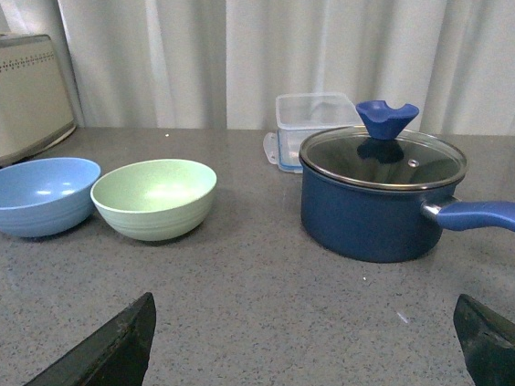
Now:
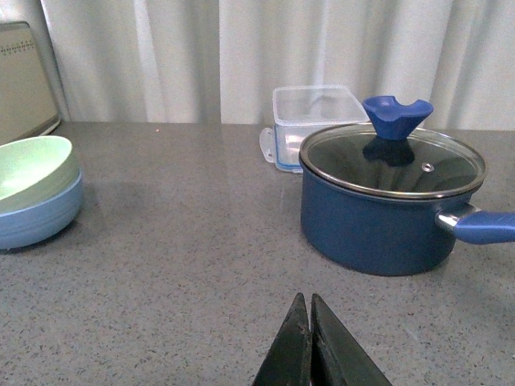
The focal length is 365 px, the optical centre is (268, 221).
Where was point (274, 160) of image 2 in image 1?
[277, 161]
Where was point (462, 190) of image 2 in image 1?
[444, 182]
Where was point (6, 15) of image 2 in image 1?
[30, 29]
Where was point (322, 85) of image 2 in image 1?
[323, 92]
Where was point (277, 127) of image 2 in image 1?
[279, 131]
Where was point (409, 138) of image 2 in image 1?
[399, 139]
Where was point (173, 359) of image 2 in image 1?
[186, 330]
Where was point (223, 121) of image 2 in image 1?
[229, 127]
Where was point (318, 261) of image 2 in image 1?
[316, 250]
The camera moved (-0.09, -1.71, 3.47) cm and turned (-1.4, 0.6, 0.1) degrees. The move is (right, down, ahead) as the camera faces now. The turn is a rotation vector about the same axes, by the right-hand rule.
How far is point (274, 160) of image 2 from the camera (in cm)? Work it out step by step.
Match in image 1: (277, 161)
Lens distortion: small
Without the rotation = (277, 161) rotated by (1.4, -0.6, -0.1) degrees = (273, 152)
Shift in y = 152 - 160 = -8 px, too small to triangulate
Estimated depth ~ 53.4 cm
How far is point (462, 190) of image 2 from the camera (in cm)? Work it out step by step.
Match in image 1: (444, 182)
Lens distortion: small
Without the rotation = (444, 182) rotated by (1.4, -0.6, -0.1) degrees = (440, 173)
Shift in x = 440 - 462 = -22 px
Pixels from centre = 440 - 268 = 172 px
Depth = (focal length * move right - pixels from centre * move ahead) / shift = (365 * (-0.09) - 172 * 3.47) / (-22) = (-32.85 - 596.84) / (-22) = -629.69 / (-22) = 28.6 cm
